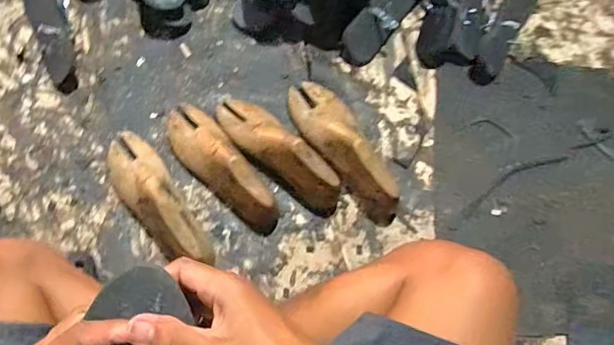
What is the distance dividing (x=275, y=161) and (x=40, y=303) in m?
0.359

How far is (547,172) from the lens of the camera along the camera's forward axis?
769 millimetres

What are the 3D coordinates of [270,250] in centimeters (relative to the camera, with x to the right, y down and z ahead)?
(-5.8, 11.5, 67.9)

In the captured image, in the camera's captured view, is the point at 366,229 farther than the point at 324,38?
No

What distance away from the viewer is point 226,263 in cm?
66.2

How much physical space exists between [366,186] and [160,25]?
436mm

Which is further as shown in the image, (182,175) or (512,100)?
(512,100)

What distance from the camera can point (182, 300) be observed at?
13.60 inches

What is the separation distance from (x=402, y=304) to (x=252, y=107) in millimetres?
378

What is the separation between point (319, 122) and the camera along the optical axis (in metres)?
0.704

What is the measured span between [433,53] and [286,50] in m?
0.236

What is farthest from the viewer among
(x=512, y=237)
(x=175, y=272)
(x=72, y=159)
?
(x=512, y=237)

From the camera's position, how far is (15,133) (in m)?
0.655

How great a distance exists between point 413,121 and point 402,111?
24mm

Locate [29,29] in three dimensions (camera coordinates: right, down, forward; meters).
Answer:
(-0.475, -0.247, 0.709)

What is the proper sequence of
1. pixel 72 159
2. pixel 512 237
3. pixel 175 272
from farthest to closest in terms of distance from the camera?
pixel 512 237
pixel 72 159
pixel 175 272

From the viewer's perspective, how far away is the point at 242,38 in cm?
77.8

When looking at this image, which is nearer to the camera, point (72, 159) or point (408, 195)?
point (72, 159)

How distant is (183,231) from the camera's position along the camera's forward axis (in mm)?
587

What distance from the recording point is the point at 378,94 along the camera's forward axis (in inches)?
30.48

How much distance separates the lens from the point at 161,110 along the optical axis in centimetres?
70.3

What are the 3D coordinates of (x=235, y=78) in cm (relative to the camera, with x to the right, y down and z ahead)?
(-12.2, -15.8, 75.2)

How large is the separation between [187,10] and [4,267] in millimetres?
540
